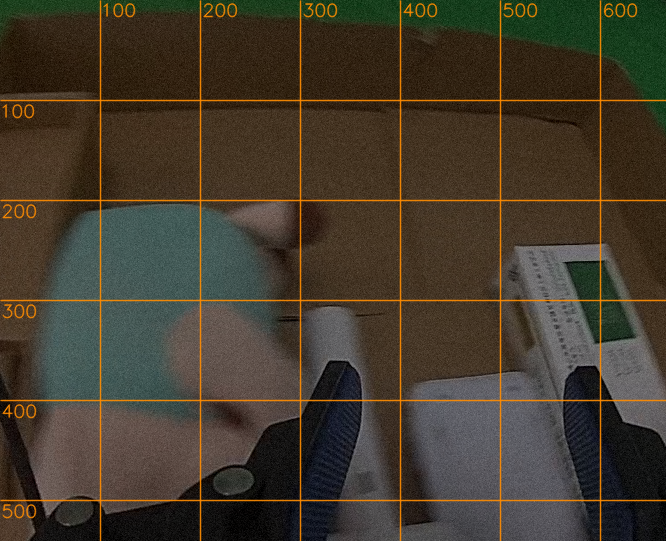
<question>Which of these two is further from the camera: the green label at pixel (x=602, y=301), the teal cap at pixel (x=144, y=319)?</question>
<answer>the green label</answer>
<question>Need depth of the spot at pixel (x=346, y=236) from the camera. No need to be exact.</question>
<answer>~32 cm</answer>
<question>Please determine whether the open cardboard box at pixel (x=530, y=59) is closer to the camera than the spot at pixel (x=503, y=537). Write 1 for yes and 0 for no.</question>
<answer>0</answer>
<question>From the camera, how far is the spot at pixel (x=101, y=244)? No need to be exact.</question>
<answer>~18 cm</answer>
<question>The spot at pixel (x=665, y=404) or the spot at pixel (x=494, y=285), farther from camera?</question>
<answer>the spot at pixel (x=494, y=285)</answer>
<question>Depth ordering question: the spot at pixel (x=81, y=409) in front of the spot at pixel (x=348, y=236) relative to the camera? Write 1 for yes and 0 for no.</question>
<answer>1</answer>
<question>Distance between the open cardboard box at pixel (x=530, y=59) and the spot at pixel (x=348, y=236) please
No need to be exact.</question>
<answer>~19 cm</answer>
